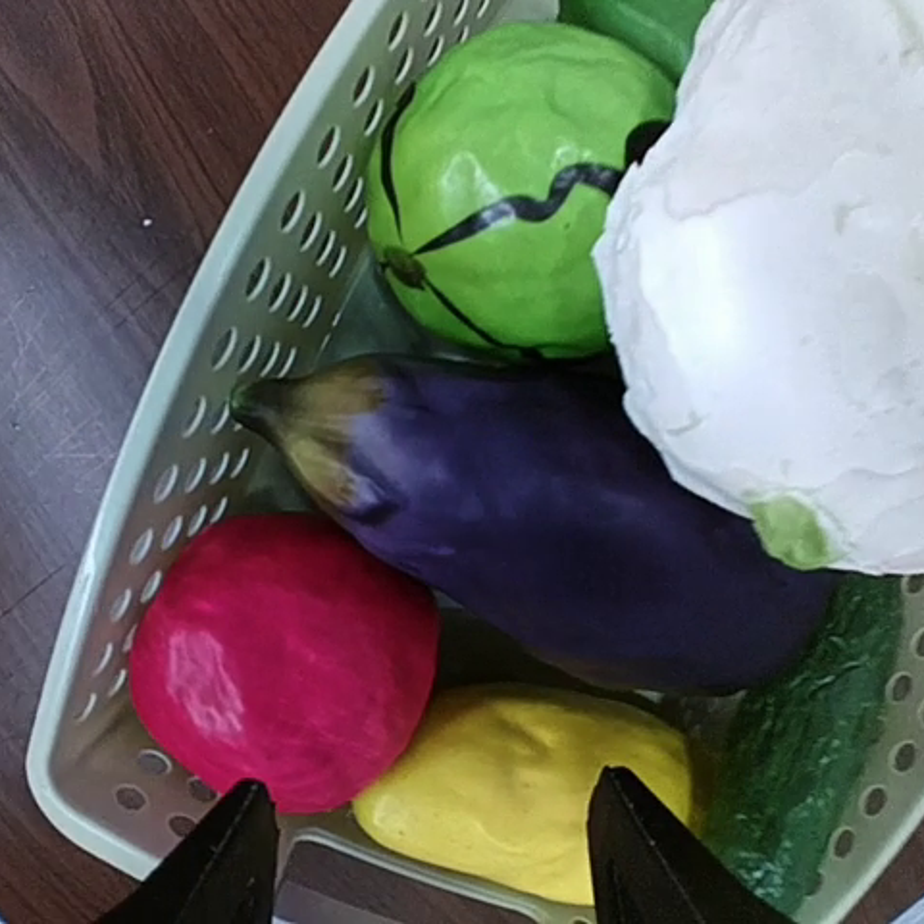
**Question:** Tell me how wide the purple eggplant at (507, 486) is.
**Answer:** 5.5 cm

**Question:** please estimate depth for the purple eggplant at (507, 486)
**Answer:** 11.8 cm

**Question:** distance from camera to the cucumber at (805, 730)?
**Answer:** 13.4 cm

